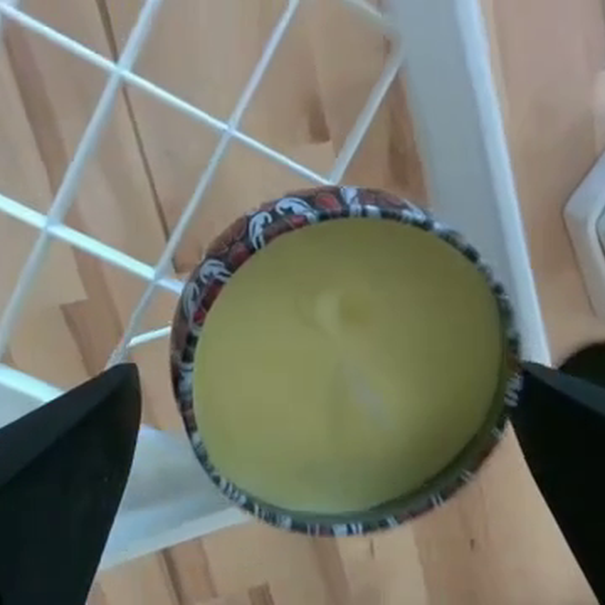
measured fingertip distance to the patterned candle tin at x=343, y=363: 0.9 centimeters.
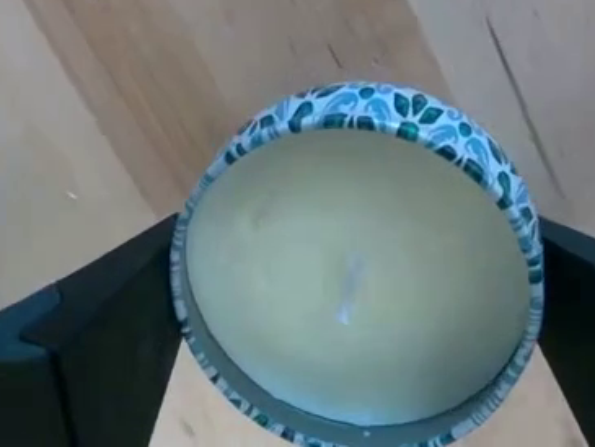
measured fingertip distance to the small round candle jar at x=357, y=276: 1.8 centimeters.
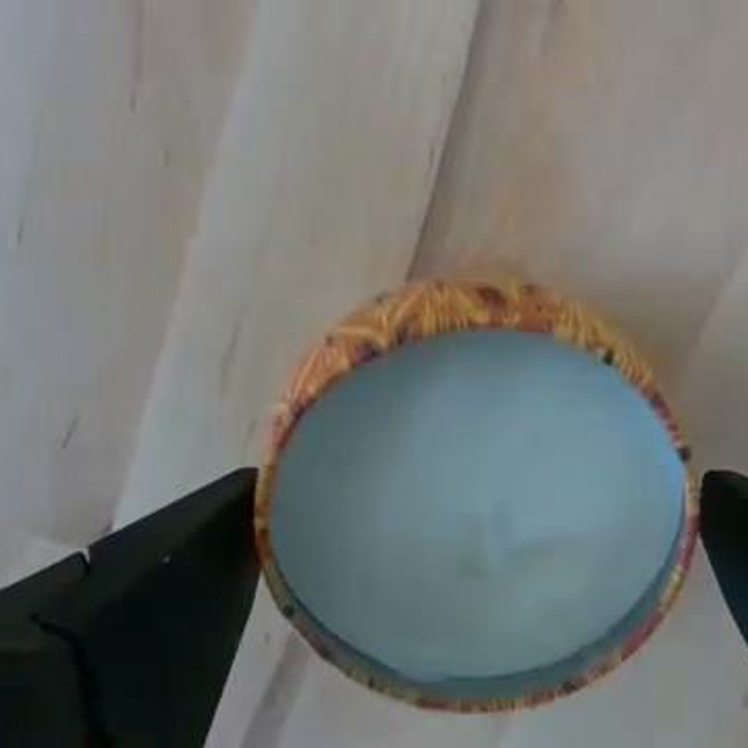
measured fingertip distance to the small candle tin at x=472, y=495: 1.7 centimeters.
